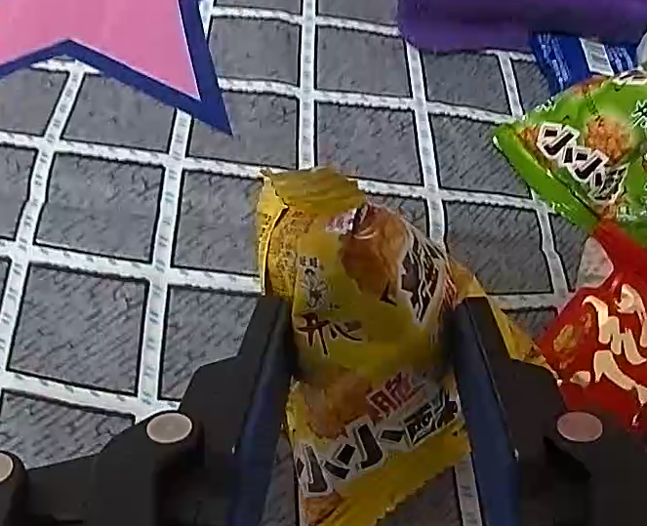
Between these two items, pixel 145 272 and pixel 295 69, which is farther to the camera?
pixel 295 69

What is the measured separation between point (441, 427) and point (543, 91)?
16.8 centimetres

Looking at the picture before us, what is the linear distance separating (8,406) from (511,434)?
0.415 ft

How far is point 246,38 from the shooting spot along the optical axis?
218 mm

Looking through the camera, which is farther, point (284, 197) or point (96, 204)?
point (96, 204)

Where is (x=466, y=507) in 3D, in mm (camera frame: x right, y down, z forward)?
(37, 68, 151)

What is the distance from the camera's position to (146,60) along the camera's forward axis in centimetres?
20.4

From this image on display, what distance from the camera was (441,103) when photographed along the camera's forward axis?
219 millimetres

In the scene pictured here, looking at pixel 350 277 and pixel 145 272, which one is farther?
pixel 145 272

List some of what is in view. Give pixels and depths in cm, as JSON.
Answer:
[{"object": "yellow crinkly snack packet", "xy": [368, 334], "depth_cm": 10.8}]

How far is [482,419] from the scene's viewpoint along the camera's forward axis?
0.306 ft

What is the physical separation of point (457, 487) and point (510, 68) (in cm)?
17.1

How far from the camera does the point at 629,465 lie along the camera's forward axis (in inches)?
2.72

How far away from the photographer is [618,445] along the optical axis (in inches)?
2.88

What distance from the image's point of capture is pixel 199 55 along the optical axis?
210 millimetres

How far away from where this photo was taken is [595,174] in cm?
18.6

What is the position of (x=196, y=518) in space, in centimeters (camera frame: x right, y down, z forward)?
(-1.7, 3.4, 7.2)

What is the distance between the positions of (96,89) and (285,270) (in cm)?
12.7
